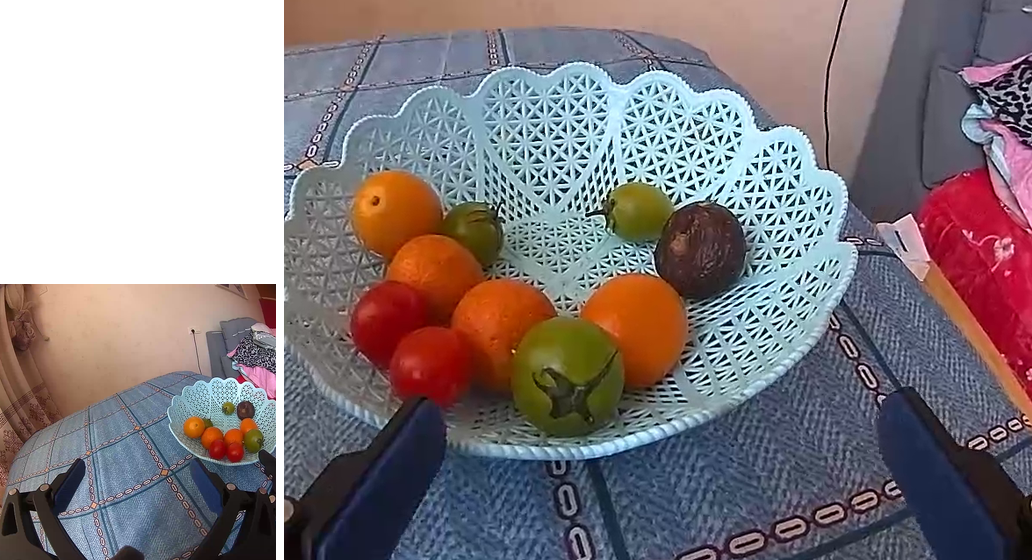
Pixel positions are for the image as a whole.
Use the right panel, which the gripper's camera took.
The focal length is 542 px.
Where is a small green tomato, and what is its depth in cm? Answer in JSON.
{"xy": [475, 231], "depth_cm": 21.3}
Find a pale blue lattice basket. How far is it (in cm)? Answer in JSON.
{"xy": [580, 120], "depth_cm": 28.0}
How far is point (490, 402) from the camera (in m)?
0.16
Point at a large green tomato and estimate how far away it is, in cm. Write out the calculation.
Pixel: (568, 376)
Edge pixels: (510, 376), (624, 376)
Apparent span = 624 - 510 = 114 px
Physical span ≈ 3.2 cm
Depth = focal length · physical span / apparent span = 542 · 3.2 / 114 = 15.2 cm
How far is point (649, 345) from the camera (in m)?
0.17
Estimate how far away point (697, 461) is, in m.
0.17
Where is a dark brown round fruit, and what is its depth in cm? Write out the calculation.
Pixel: (700, 249)
Edge pixels: (668, 218), (736, 282)
Apparent span = √((736 - 668)² + (282 - 218)²) = 93 px
Physical span ≈ 3.8 cm
Depth = focal length · physical span / apparent span = 542 · 3.8 / 93 = 22.1 cm
